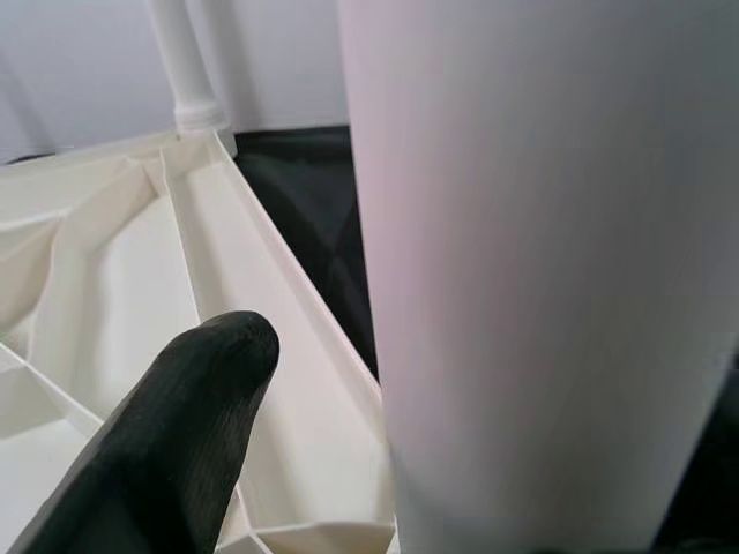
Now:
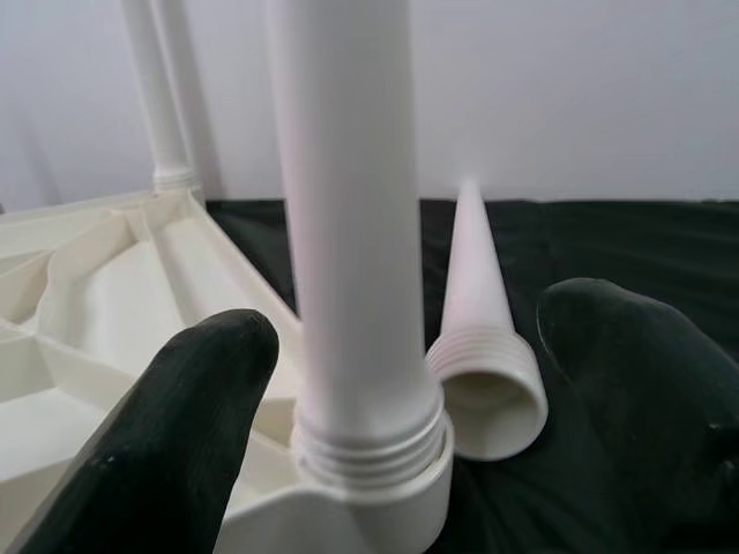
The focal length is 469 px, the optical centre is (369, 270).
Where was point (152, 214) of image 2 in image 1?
[174, 159]
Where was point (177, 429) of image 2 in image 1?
on the gripper
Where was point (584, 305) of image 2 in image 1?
on the gripper
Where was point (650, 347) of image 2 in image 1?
on the gripper
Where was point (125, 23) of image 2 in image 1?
out of view
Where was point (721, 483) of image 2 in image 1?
on the gripper
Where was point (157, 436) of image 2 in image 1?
on the gripper
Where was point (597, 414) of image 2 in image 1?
on the gripper
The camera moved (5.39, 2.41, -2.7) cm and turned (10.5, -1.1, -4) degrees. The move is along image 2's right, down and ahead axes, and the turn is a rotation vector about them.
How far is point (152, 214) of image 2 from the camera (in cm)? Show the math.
Same point in image 1: (174, 159)
Lens distortion: small
Corrected for the turn = (174, 159) rotated by (-10.5, 1.1, 4) degrees = (195, 235)
Shift in x = 195 - 152 = 43 px
Pixels from centre = 195 - 369 = -174 px
Depth = (focal length * move right - pixels from centre * move ahead) / shift = (469 * 5.39 - (-174) * (-2.7)) / 43 = (2527.91 - 469.8) / 43 = 2058.11 / 43 = 47.9 cm
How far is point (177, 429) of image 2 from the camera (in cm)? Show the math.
Same point in image 1: it moves with the camera, so can't triangulate
Depth by eye: about 6.1 cm
